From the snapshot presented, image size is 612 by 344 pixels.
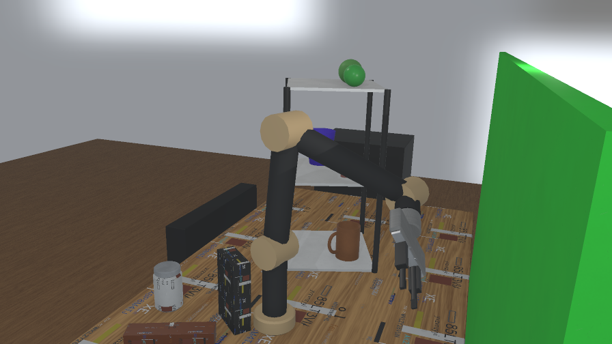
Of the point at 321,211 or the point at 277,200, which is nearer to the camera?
the point at 277,200

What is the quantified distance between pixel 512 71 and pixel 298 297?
720 millimetres

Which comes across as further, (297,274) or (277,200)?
(297,274)

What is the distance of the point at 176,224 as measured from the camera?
2.378 metres

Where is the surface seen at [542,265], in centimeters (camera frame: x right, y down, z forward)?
(14.8, 5.8, 29.8)

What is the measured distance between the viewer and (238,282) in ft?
3.307

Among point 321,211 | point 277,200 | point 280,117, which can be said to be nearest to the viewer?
point 280,117

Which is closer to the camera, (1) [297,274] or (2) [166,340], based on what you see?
(2) [166,340]

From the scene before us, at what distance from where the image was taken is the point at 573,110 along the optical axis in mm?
263

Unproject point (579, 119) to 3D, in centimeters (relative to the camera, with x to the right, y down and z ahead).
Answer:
(14.0, -2.7, 24.4)

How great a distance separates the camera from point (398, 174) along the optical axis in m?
2.902

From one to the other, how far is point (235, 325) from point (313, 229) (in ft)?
2.059

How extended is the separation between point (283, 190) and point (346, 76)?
0.409 m

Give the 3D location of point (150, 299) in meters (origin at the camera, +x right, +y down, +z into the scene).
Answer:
(-0.382, 0.313, 1.169)

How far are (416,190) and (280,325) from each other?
0.420 meters

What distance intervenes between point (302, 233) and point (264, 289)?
0.535 m

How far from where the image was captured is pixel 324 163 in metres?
0.972

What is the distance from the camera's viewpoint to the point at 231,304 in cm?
102.9

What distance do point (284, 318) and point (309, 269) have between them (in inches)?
11.65

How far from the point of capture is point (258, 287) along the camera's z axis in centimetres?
124.0

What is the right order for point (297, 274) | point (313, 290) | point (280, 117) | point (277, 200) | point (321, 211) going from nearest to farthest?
point (280, 117) < point (277, 200) < point (313, 290) < point (297, 274) < point (321, 211)

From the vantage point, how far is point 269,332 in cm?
103.5

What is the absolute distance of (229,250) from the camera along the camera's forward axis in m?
1.063
